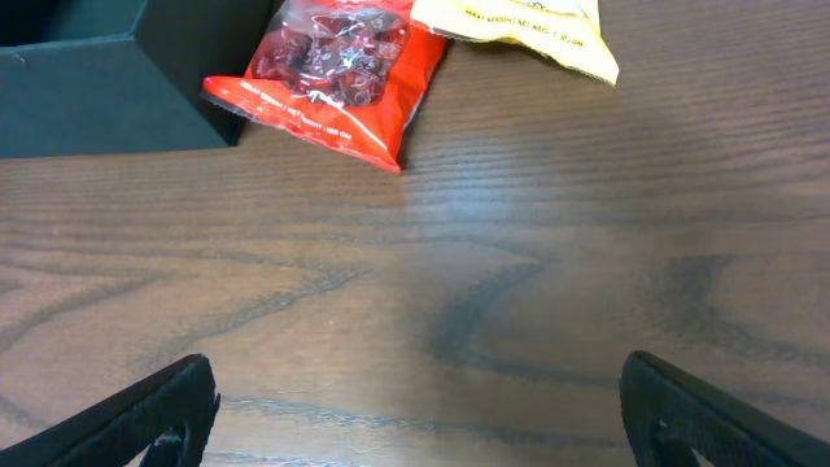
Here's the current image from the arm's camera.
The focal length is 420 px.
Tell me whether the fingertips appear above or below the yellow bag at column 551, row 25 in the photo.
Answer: Below
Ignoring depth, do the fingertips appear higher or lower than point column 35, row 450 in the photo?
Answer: Higher
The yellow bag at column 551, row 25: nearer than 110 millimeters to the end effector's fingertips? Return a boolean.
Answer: False
